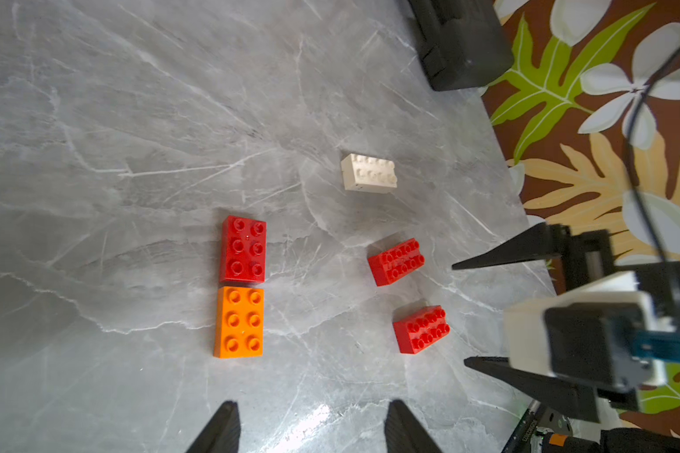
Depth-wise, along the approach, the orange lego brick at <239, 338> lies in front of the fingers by 10.4 centimeters.
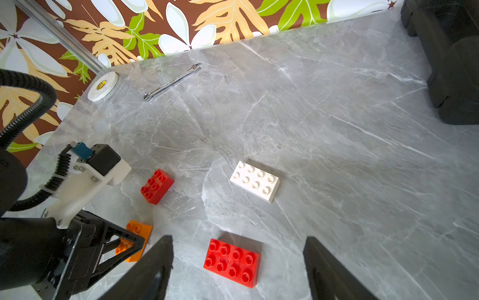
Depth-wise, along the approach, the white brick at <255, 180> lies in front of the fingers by 12.8 centimeters.
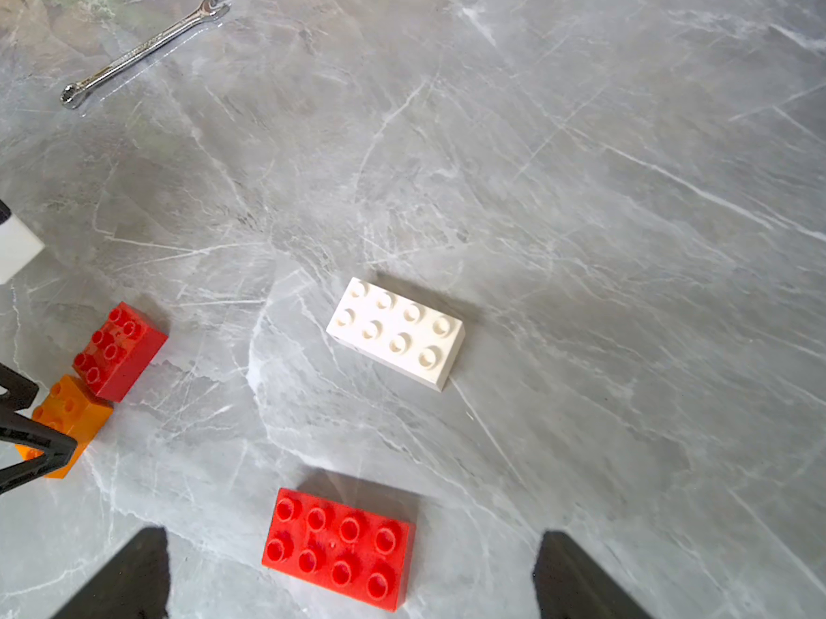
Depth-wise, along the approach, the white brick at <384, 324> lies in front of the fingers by 14.0 centimeters.
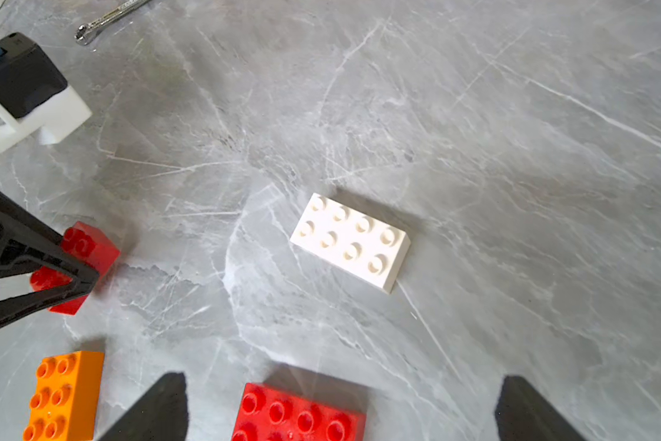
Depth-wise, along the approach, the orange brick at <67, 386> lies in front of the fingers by 10.1 centimeters.
